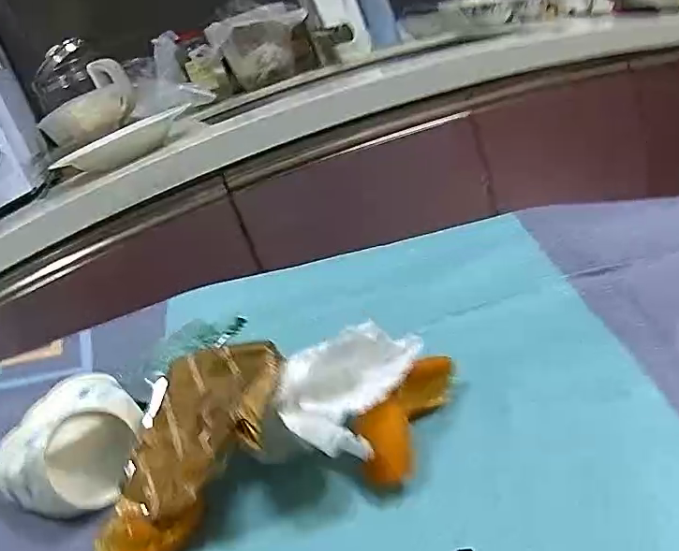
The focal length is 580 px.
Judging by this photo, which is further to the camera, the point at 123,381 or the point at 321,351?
the point at 123,381

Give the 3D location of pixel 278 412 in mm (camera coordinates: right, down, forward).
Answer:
(-22, 51, 207)

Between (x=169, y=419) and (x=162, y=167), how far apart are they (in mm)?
479

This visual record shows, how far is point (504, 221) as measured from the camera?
38.5cm

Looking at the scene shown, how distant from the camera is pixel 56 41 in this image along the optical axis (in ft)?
3.659

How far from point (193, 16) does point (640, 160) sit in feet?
3.213

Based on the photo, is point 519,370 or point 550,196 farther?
point 550,196

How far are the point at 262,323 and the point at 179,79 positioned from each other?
3.165 ft

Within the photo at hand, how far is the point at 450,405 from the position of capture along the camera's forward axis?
240 mm

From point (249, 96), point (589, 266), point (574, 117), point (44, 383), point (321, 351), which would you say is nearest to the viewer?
point (321, 351)

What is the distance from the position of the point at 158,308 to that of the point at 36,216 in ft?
1.010

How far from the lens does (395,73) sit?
0.712 metres

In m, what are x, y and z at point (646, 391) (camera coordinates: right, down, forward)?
(0.131, 0.040, 0.214)

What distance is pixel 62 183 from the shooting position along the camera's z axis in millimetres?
844

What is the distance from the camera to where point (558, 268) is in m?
0.316

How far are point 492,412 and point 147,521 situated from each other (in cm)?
14.6

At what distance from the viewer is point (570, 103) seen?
2.652ft

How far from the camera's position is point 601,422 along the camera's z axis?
207 millimetres

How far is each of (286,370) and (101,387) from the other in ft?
0.352

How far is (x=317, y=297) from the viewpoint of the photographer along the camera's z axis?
362 millimetres

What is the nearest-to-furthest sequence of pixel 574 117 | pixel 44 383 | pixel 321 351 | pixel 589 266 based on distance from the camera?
1. pixel 321 351
2. pixel 589 266
3. pixel 44 383
4. pixel 574 117

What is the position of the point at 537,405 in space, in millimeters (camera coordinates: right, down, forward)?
(84, 50, 226)
